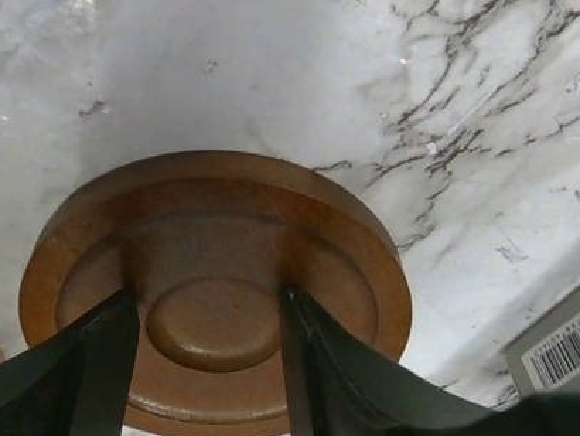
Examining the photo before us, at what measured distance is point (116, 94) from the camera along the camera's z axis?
0.394 ft

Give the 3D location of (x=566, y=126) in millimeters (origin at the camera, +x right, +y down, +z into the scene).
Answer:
(63, -21, 133)

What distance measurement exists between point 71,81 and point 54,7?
0.016m

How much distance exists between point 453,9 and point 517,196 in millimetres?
53

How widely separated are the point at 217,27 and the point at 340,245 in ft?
0.193

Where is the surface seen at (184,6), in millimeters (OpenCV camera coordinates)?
(-21, -42, 110)

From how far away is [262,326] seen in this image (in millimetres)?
159

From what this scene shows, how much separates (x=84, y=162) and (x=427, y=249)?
9.2 cm

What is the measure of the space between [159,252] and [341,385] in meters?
0.069

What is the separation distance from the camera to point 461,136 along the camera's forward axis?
0.133 metres

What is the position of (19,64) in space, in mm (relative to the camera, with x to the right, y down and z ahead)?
(-58, -33, 114)

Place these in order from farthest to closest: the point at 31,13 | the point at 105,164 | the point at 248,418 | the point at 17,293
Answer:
the point at 248,418 > the point at 17,293 > the point at 105,164 > the point at 31,13

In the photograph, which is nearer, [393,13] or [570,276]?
[393,13]

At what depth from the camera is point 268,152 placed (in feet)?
0.432

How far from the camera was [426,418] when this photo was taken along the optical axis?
0.067 m

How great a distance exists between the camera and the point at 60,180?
13.2 cm

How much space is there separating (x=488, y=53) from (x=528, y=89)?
0.014 metres

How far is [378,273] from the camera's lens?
14.6 cm

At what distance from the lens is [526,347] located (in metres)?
0.173

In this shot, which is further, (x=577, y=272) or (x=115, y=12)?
(x=577, y=272)

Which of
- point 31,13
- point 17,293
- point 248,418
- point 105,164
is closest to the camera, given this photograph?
point 31,13

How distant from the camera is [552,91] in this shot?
0.128 meters

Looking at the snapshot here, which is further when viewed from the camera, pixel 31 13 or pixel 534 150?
pixel 534 150
